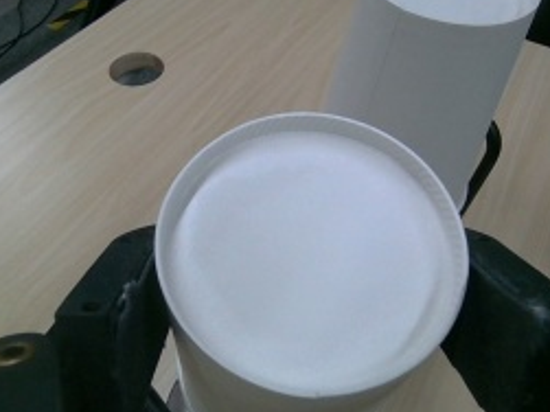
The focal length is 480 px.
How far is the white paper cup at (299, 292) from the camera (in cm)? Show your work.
True size ≈ 5.0 cm
Edges: (172, 186), (401, 377)
Apparent size = sqrt((401 - 172)^2 + (377 - 186)^2) = 298 px
Depth = focal length * true size / apparent size = 480 * 5.0 / 298 = 8.1 cm
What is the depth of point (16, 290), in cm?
30.0
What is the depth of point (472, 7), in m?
0.136
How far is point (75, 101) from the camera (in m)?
0.402
